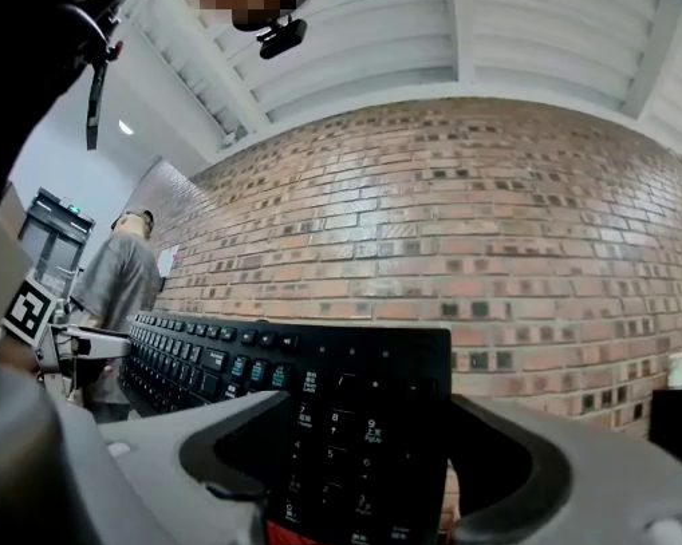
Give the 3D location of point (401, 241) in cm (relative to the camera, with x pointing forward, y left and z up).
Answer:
(56.6, -17.2, 9.1)

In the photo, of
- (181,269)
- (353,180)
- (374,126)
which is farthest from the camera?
(181,269)

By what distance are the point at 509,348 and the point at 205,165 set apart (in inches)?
87.86

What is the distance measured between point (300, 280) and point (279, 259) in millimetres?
138

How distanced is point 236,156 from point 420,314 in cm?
162.5

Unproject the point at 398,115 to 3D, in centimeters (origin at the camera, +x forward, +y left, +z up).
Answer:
(86.8, -26.1, 79.0)

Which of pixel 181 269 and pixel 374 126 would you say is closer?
pixel 374 126

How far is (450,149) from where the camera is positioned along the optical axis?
65.9cm

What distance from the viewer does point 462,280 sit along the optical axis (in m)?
0.456

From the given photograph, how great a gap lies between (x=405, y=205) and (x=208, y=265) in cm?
88.5

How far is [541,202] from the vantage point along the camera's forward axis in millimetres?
448

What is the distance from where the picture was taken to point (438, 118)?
0.768m

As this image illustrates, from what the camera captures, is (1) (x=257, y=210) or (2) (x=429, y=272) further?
(1) (x=257, y=210)

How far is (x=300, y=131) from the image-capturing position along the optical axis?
1.123 m

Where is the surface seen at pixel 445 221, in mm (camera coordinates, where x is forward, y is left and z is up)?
(542, -301, 155)

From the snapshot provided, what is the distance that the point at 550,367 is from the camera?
0.947 ft

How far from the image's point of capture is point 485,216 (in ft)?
1.647

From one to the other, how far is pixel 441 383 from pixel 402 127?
1.046 meters

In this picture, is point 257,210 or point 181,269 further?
point 181,269

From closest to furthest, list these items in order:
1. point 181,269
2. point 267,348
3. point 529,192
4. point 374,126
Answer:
point 267,348 < point 529,192 < point 374,126 < point 181,269

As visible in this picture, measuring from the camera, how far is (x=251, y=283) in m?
0.723

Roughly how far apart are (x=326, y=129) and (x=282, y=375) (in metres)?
1.252

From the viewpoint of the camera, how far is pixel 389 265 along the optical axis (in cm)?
54.9
